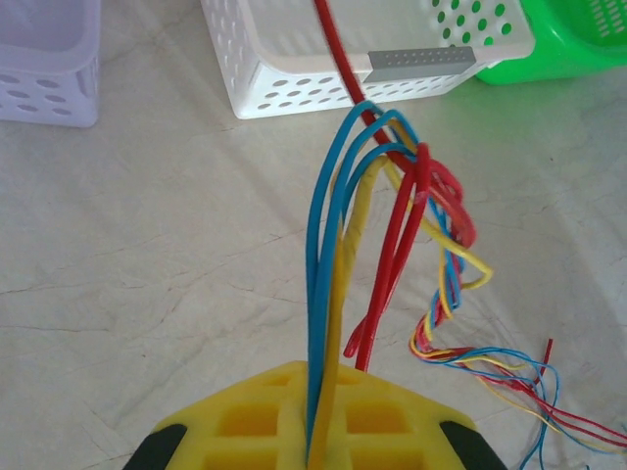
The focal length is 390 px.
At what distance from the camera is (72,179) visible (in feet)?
0.709

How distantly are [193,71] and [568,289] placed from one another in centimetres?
36.9

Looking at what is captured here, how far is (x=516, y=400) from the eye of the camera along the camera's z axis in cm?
30.8

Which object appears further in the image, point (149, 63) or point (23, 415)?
point (149, 63)

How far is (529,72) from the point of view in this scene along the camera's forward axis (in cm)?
31.4

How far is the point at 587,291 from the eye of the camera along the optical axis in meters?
0.363

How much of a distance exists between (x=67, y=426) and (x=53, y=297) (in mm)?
67

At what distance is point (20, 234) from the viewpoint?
0.203 m

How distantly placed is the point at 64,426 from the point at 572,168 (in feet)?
1.539

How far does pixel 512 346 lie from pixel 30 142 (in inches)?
14.54

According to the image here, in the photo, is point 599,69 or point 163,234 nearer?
point 163,234

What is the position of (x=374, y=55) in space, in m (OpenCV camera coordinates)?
(0.036, -0.098, 0.207)

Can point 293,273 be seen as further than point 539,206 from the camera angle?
No

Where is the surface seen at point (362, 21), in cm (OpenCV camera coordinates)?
(4.5, -17.7, 31.3)

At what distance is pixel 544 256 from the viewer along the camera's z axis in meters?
0.349

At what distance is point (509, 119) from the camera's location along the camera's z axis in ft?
1.193

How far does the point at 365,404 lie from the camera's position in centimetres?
7.1
